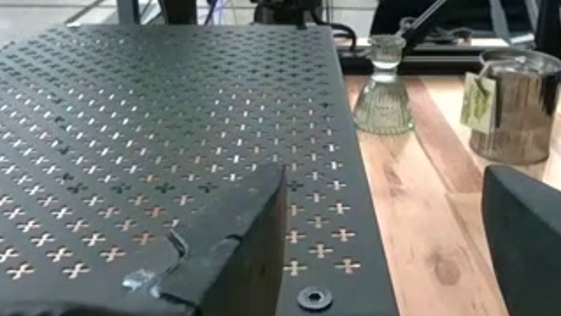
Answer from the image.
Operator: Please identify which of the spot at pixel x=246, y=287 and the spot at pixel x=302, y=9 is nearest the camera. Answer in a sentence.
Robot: Weighing the spot at pixel x=246, y=287 against the spot at pixel x=302, y=9 for camera distance, the nearer is the spot at pixel x=246, y=287.
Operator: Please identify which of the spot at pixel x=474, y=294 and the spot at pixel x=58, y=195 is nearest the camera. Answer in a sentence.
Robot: Weighing the spot at pixel x=474, y=294 against the spot at pixel x=58, y=195 for camera distance, the nearer is the spot at pixel x=58, y=195.
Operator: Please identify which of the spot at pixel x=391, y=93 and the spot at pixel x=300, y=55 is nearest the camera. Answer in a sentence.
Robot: Weighing the spot at pixel x=391, y=93 against the spot at pixel x=300, y=55 for camera distance, the nearer is the spot at pixel x=300, y=55.
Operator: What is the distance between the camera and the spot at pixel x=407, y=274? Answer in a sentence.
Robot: The spot at pixel x=407, y=274 lies at roughly 0.374 m from the camera.
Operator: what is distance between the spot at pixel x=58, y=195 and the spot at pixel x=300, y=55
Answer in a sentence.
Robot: In the real scene, the spot at pixel x=58, y=195 and the spot at pixel x=300, y=55 are separated by 0.180 m, point to point.
